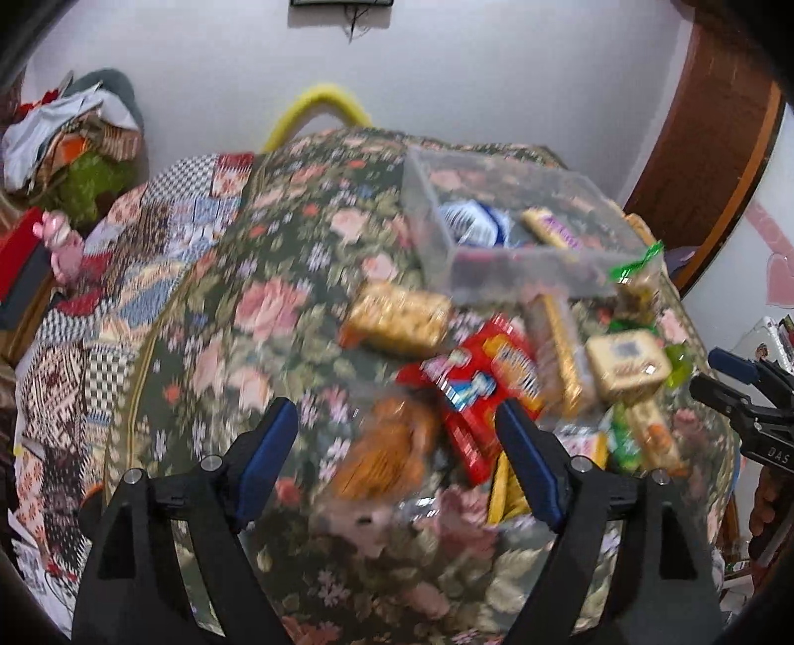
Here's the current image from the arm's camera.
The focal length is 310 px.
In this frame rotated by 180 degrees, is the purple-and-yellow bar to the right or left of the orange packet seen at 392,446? left
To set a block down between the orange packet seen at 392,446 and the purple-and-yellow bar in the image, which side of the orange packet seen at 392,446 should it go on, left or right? right
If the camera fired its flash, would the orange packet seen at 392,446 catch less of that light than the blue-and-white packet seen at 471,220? no
